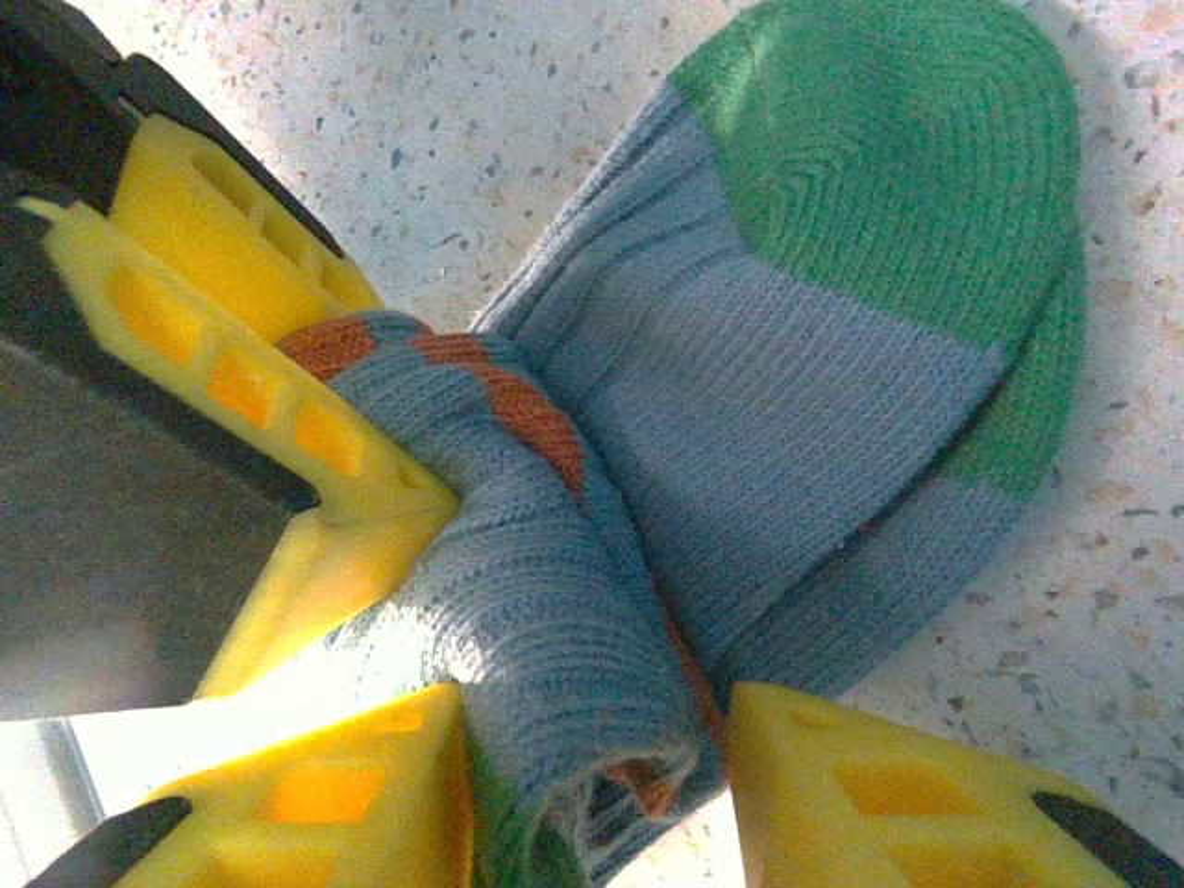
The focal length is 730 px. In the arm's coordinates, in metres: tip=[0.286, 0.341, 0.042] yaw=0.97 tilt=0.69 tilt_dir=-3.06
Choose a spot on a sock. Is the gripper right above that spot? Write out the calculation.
Sock: pixel (800, 272)
Going straight down, the gripper lands at: (605, 720)
Gap right in the picture ≈ 0.023 m
Gap up in the picture ≈ 0.059 m
Picture right, in the arm's axes = (cos(yaw), sin(yaw)) = (cos(0.97), sin(0.97)) = (0.565, 0.825)
Picture up, in the arm's axes = (-sin(yaw), cos(yaw)) = (-0.825, 0.565)
Move = gap right × picture right + gap up × picture up = 0.023 × (0.565, 0.825) + 0.059 × (-0.825, 0.565) = (-0.036, 0.052) m
New position = tip + move = (0.286, 0.341) + (-0.036, 0.052) = (0.250, 0.393) m
Distance to move = √((-0.036)² + 0.052²) = 0.063 m
Lined up (within 0.02 m)? 0.063 ≥ 0.02, so no
